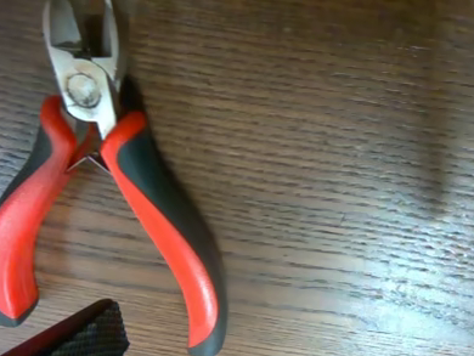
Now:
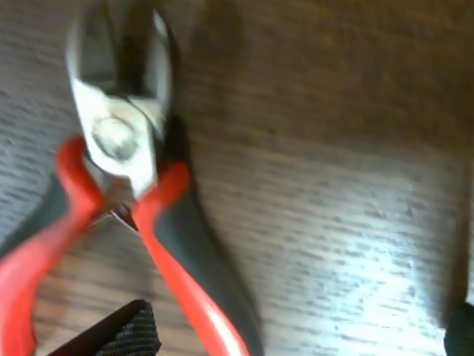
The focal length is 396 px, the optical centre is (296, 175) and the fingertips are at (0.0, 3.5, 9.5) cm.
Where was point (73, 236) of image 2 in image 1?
[57, 180]
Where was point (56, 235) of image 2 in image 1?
[44, 177]
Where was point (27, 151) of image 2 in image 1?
[20, 116]
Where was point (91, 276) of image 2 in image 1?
[80, 223]
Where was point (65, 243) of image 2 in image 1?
[52, 185]
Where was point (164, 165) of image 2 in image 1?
[124, 114]
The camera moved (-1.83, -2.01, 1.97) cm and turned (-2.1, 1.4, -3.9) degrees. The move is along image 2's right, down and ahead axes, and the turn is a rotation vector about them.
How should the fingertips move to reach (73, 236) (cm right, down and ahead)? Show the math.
Same point in image 1: (57, 180)
Lens distortion: small
With the camera's turn undone = (57, 180) rotated by (2.1, -1.4, 3.9) degrees = (44, 149)
Parallax in y = 149 - 236 = -87 px
Pixels from centre = 149 - 175 = -26 px
Depth = (focal length * move down - pixels from centre * move ahead) / parallax = (396 * (-2.01) - (-26) * 1.97) / (-87) = (-795.96 - (-51.22)) / (-87) = -744.74 / (-87) = 8.6 cm
Right of the camera = (x - centre x) * depth / focal length = (73 - 296) * 8.6 / 396 = -4.8 cm
Down from the camera = (y - centre y) * depth / focal length = (236 - 175) * 8.6 / 396 = 1.3 cm
From the fingertips = (right, down, depth) - fingertips = (-4.8, 1.3, 8.6) - (0.0, 3.5, 9.5) = (-4.8, -2.2, -0.9) cm
Would the fingertips close on that exact spot? no
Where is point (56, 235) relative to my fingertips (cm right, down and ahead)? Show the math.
Same point in image 1: (44, 177)
Lens distortion: small
With the camera's turn undone = (44, 177) rotated by (2.1, -1.4, 3.9) degrees = (31, 145)
Parallax in y = 145 - 235 = -90 px
Pixels from centre = 145 - 175 = -30 px
Depth = (focal length * move down - pixels from centre * move ahead) / parallax = (396 * (-2.01) - (-30) * 1.97) / (-90) = (-795.96 - (-59.1)) / (-90) = -736.86 / (-90) = 8.2 cm
Right of the camera = (x - centre x) * depth / focal length = (56 - 296) * 8.2 / 396 = -5.0 cm
Down from the camera = (y - centre y) * depth / focal length = (235 - 175) * 8.2 / 396 = 1.2 cm
From the fingertips = (right, down, depth) - fingertips = (-5.0, 1.2, 8.2) - (0.0, 3.5, 9.5) = (-5.0, -2.3, -1.3) cm
Would the fingertips close on that exact spot? no
